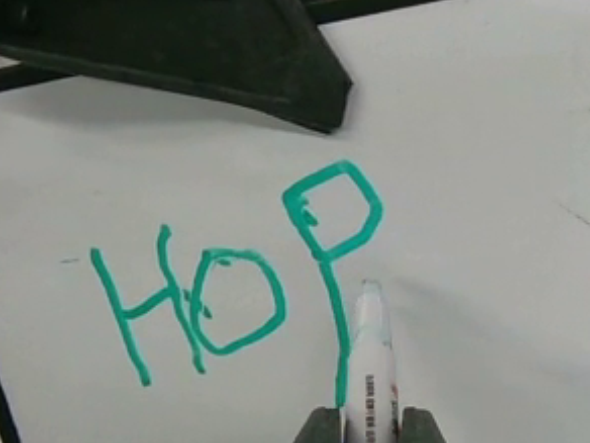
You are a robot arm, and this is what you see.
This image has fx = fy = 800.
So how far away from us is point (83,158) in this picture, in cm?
approximately 21.9 cm

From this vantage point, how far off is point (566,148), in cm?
approximately 17.9 cm

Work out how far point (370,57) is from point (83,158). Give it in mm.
approximately 80 mm

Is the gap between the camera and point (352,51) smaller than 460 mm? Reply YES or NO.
YES

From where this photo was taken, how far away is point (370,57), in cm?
approximately 19.1 cm

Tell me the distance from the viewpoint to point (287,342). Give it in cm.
approximately 20.7 cm

